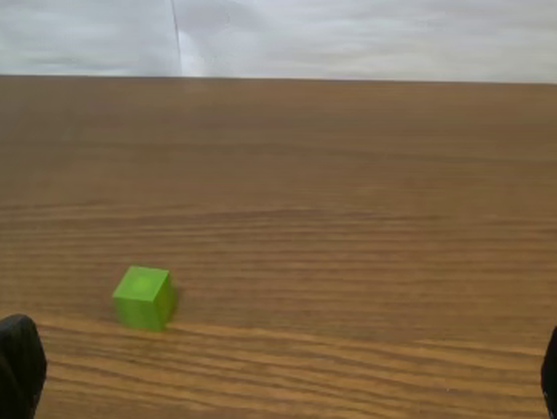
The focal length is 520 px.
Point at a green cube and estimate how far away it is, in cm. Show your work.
Location: (144, 295)
Edge pixels: (112, 295), (176, 301)
Size in pixels = √((176 - 112)² + (301 - 295)²) = 64 px
Physical size ≈ 3.9 cm
Distance from the camera = focal length × physical size / size in pixels = 520 × 3.9 / 64 = 31.7 cm
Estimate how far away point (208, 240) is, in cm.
39.2
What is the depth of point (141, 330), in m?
0.32
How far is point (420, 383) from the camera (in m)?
0.28
